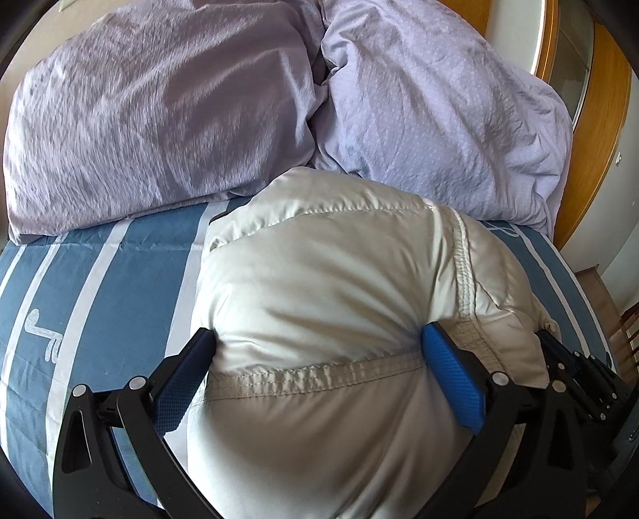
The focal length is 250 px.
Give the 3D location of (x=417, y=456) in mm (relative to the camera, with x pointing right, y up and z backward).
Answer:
(41, -82, -73)

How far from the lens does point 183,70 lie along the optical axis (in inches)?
6.77

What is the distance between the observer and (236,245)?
0.125 m

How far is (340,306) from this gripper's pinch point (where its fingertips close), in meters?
0.033

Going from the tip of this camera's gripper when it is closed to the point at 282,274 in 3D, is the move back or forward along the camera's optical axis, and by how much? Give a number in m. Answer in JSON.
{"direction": "back", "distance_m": 0.022}

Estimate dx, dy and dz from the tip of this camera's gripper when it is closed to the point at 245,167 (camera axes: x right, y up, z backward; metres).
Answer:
(-0.086, 0.143, -0.135)

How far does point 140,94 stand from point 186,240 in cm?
17.7

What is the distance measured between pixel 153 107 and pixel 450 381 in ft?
1.045

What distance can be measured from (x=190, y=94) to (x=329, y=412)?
29.1cm

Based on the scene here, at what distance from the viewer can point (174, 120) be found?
19.6 cm

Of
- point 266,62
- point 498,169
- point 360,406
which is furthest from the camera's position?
point 498,169

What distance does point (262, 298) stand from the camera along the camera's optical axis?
10.5 centimetres

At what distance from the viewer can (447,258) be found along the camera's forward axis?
0.392 ft

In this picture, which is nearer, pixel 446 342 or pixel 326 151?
pixel 446 342

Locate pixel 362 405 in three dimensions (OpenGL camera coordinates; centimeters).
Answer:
(1.8, -6.0, -8.9)

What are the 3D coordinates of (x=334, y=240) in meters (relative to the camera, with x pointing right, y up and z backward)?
(0.007, 0.009, -0.114)

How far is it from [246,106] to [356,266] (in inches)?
9.10

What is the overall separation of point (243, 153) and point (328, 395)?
26.0 cm

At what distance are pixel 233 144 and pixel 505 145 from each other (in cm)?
39.1

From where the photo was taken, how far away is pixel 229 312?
0.108 metres

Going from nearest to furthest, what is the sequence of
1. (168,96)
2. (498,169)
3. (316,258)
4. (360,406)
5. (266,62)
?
(360,406), (316,258), (168,96), (266,62), (498,169)

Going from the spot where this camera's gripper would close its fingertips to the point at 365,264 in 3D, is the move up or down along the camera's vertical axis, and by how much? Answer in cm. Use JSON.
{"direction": "up", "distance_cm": 3.3}

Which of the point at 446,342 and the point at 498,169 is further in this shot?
the point at 498,169

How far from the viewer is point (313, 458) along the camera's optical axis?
0.072 metres

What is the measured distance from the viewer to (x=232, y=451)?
7.1cm

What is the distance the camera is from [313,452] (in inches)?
2.93
